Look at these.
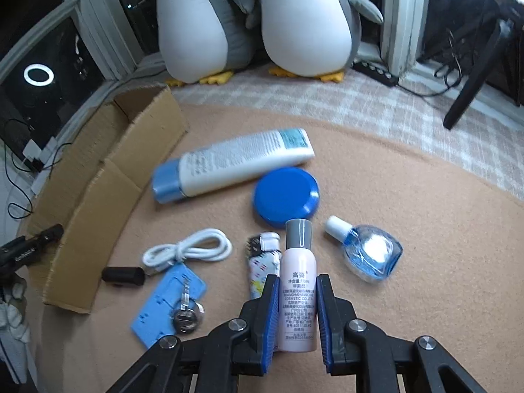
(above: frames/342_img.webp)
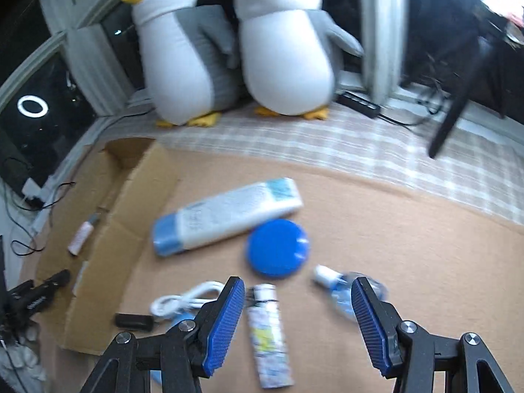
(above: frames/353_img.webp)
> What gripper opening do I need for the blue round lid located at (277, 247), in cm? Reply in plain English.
The estimated width of the blue round lid located at (277, 247) is 5 cm.
